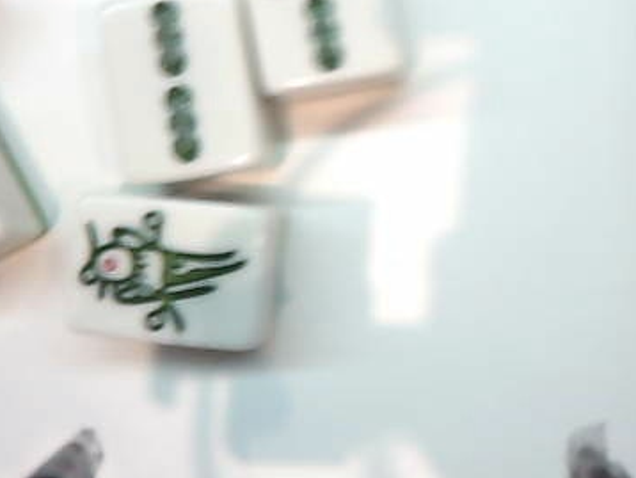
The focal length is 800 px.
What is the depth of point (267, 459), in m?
0.199
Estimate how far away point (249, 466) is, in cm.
20.0
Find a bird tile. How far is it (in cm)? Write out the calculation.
Position in the image: (169, 270)
Endpoints: (68, 261), (273, 281)
Apparent span = √((273 - 68)² + (281 - 261)²) = 206 px
True span ≈ 4.7 cm
Depth = focal length × true span / apparent span = 800 × 4.7 / 206 = 18.3 cm
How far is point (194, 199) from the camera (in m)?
0.204
